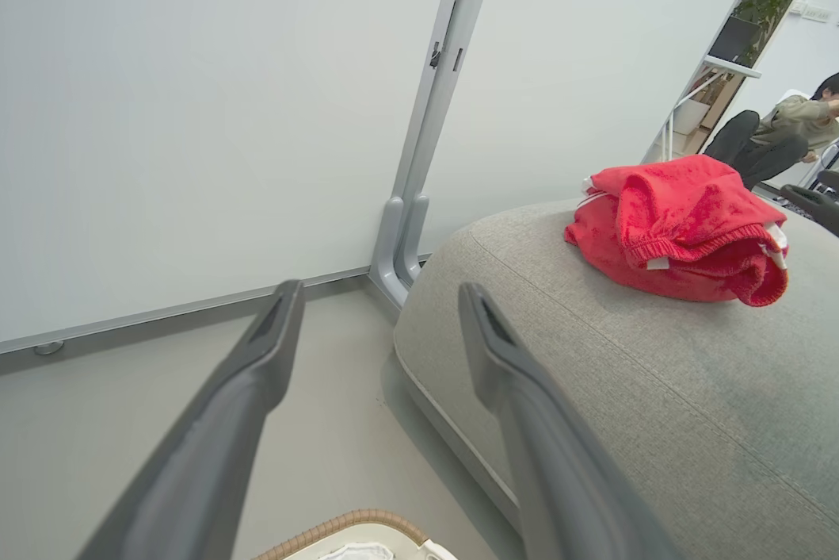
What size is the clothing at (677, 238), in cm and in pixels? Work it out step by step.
Real size ~ 13.9 cm
Edges: (672, 296), (684, 158)
Size in pixels = sqrt((684 - 672)**2 + (296 - 158)**2) = 139 px
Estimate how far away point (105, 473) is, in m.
0.463
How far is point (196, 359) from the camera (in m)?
0.627
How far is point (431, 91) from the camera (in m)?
0.649
